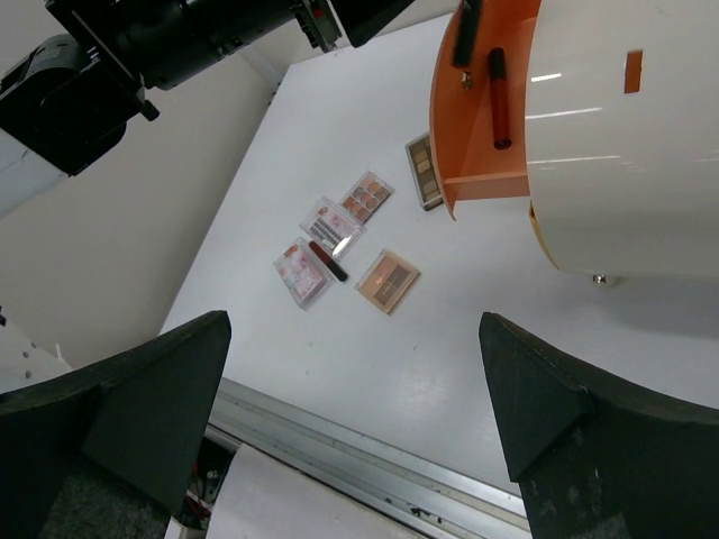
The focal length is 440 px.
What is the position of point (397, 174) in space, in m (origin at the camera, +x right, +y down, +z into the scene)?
(0.041, -0.136, 0.656)

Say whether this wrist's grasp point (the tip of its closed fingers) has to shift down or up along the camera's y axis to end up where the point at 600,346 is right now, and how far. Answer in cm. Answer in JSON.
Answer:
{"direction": "down", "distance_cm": 5.5}

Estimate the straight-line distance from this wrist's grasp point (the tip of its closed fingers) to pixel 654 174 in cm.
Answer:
19.4

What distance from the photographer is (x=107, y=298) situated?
2.669 feet

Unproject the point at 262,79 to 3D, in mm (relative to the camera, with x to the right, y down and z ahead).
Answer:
(-259, -453, 1061)

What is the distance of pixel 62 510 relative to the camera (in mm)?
73

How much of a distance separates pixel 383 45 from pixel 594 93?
0.692m

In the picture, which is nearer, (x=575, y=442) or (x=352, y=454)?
(x=575, y=442)

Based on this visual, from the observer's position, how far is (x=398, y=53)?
2.629 ft

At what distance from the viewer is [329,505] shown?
47.5 cm

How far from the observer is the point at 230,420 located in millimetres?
632

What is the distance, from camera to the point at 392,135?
0.703 m

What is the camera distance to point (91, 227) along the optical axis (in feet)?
2.586

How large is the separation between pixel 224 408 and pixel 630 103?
2.048 feet

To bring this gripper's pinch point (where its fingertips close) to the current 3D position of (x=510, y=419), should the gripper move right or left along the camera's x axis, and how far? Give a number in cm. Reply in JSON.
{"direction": "right", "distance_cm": 4.3}

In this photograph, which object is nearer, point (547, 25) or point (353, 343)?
point (547, 25)

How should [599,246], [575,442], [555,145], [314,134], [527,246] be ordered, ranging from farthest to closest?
1. [314,134]
2. [527,246]
3. [599,246]
4. [555,145]
5. [575,442]

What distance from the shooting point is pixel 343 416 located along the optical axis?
52.7 centimetres

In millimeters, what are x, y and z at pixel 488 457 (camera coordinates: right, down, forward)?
(113, 182, 416)

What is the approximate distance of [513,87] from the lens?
1.153 ft

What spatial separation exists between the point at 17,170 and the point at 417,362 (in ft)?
1.301

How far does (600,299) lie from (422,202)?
0.846ft

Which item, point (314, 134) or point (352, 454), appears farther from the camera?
point (314, 134)

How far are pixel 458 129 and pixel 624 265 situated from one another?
0.501 ft

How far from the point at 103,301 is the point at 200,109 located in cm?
44.3

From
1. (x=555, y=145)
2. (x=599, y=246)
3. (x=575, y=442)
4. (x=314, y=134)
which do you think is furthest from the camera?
(x=314, y=134)

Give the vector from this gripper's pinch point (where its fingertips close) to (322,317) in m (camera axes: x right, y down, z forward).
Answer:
(-0.059, 0.052, 0.463)
